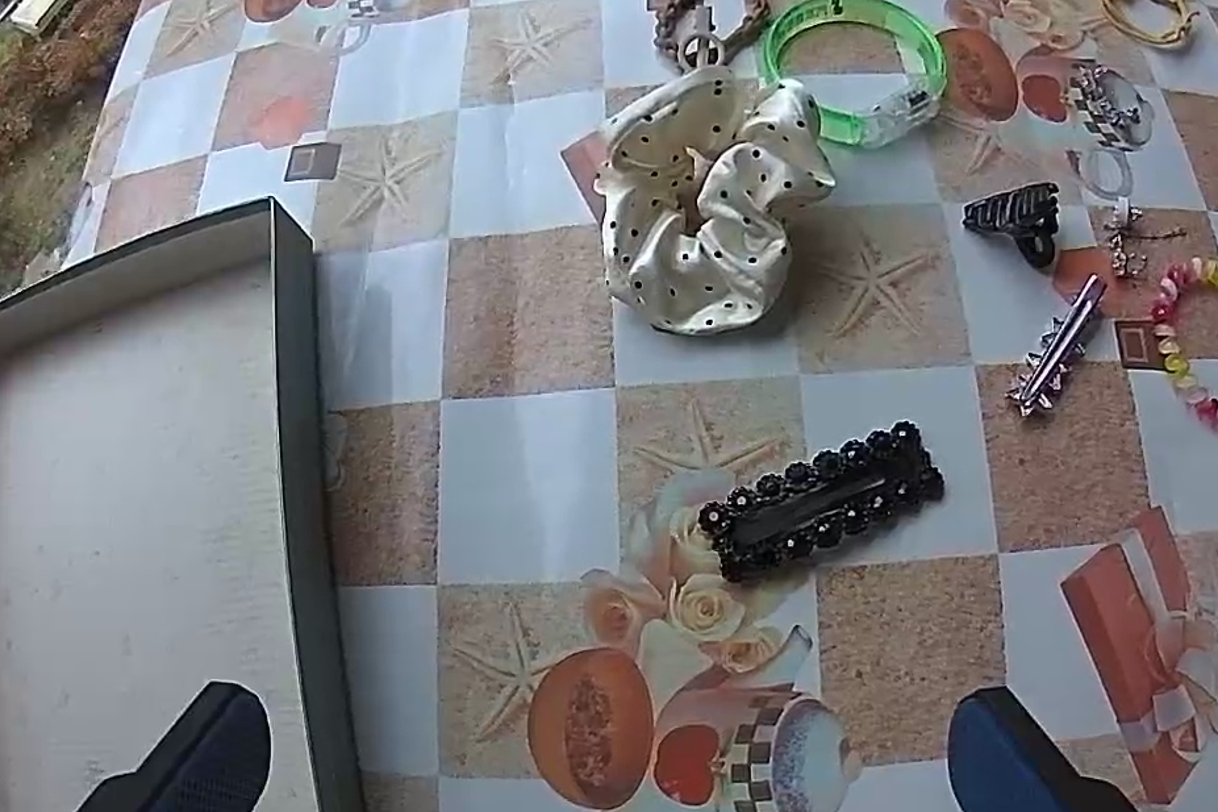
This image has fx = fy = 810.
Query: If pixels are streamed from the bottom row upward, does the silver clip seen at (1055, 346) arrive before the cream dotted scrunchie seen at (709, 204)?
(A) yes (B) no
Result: A
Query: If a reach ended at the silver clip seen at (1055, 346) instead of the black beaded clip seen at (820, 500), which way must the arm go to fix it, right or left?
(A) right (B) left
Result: B
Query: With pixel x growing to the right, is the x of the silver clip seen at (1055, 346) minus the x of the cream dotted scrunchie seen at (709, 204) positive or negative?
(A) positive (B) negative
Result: A
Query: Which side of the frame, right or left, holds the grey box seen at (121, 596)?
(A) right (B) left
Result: B
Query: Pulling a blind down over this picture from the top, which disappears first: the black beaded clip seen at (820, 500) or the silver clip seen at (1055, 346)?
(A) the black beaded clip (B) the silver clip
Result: B
